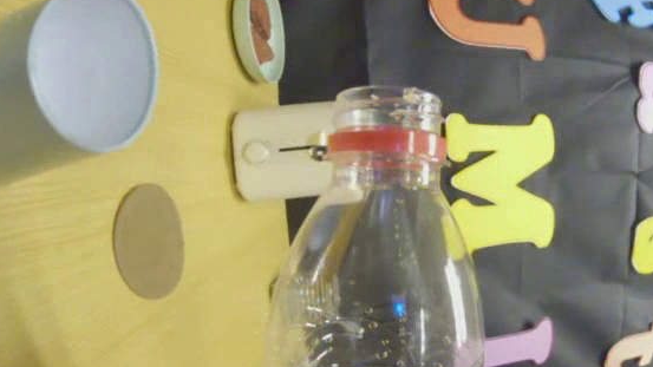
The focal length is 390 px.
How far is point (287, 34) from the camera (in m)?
0.717
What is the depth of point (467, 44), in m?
0.755
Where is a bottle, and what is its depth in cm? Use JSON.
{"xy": [372, 336], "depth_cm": 8.7}
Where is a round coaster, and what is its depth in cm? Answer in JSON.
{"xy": [149, 241], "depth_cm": 29.5}
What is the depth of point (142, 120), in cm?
15.3
